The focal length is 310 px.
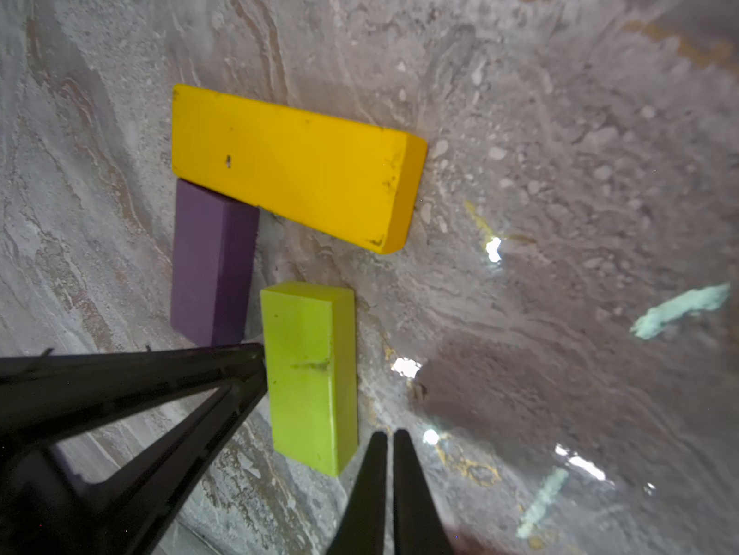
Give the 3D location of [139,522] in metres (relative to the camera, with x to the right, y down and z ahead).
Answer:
(-0.065, 0.065, 0.093)

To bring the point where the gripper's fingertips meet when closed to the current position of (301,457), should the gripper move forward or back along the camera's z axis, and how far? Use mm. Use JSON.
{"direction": "forward", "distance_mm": 21}

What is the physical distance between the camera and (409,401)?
0.350ft

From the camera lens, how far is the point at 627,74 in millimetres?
64

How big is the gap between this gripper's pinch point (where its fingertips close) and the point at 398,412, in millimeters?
15

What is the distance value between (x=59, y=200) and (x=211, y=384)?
18.2 cm

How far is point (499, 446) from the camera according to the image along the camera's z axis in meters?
0.09

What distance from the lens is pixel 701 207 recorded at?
62 millimetres

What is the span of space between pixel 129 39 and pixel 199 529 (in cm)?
24.7

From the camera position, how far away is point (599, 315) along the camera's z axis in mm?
75

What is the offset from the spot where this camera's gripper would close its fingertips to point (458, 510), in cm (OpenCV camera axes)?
(2.5, 2.5, 1.0)

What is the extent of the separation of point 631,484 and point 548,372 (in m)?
0.03

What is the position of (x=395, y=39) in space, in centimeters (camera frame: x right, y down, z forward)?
(0.7, -6.2, 8.6)

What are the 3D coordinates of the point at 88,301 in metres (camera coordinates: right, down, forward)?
(-0.177, 0.014, 0.208)

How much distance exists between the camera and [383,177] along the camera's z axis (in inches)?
3.11

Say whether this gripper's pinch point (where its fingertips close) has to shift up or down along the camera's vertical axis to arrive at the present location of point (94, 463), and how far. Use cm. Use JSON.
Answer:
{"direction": "down", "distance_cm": 8.7}

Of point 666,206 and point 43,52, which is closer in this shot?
point 666,206

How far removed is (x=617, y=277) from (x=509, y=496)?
7.0cm

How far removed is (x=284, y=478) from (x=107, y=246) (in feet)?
0.50

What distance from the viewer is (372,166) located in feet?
0.26

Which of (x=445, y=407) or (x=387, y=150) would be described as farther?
(x=445, y=407)

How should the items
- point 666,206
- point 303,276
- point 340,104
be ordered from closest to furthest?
point 666,206, point 340,104, point 303,276

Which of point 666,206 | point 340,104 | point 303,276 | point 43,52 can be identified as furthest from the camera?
point 43,52

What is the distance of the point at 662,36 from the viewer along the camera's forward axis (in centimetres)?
6.0

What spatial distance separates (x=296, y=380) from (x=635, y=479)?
101 mm

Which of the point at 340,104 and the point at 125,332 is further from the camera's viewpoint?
the point at 125,332

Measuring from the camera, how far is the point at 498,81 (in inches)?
2.97
